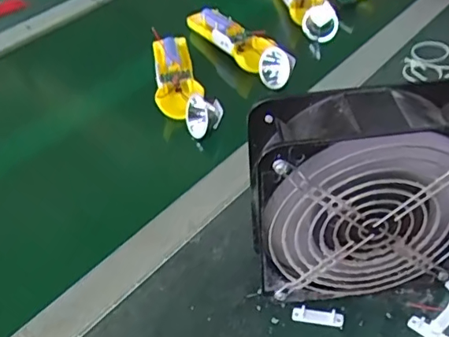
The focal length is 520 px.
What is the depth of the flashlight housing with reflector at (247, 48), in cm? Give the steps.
Edge pixels: (192, 13), (285, 85)
Real span ≈ 15.1 cm
Span in the image = √((285 − 192)² + (85 − 13)²) = 118 px
Depth = focal length × real span / span in the image = 520 × 15.1 / 118 = 66.5 cm
